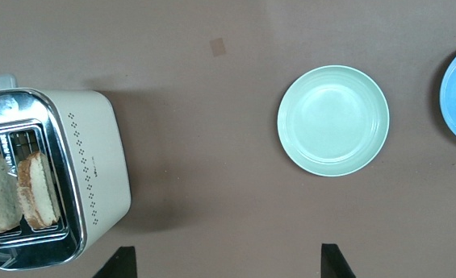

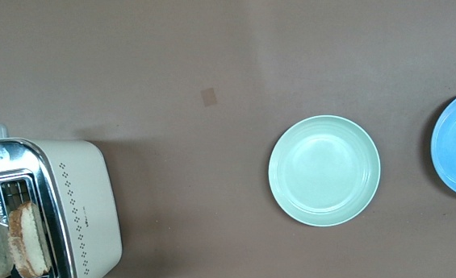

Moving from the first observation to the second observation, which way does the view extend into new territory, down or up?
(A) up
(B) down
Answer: (A) up
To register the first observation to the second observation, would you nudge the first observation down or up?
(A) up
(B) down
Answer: (B) down
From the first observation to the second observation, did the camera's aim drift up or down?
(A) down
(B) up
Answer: (B) up
